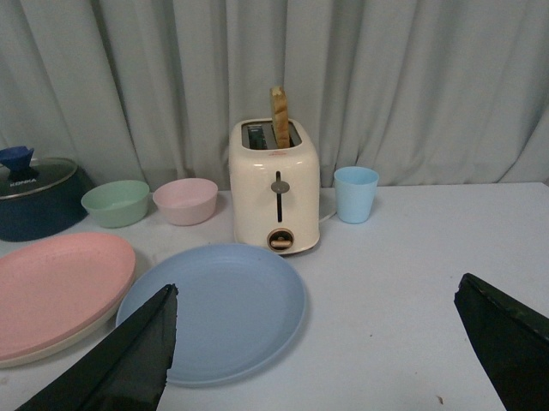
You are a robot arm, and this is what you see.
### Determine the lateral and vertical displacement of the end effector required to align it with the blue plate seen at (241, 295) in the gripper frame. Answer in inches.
2 inches left; 10 inches down.

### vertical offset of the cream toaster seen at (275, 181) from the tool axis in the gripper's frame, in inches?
5 inches down.

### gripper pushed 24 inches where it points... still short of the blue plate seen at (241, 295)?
No.

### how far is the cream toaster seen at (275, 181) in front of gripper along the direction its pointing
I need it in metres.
About 0.33 metres.

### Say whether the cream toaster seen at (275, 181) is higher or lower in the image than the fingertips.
Higher.

